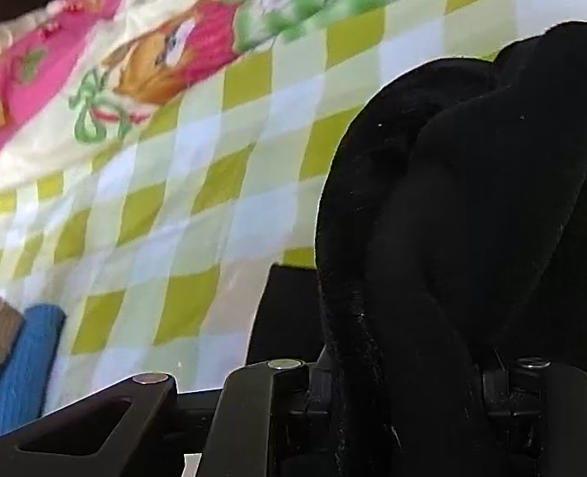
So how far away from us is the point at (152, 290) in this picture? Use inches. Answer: 18
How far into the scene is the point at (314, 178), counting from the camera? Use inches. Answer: 16
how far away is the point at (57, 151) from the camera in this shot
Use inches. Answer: 29
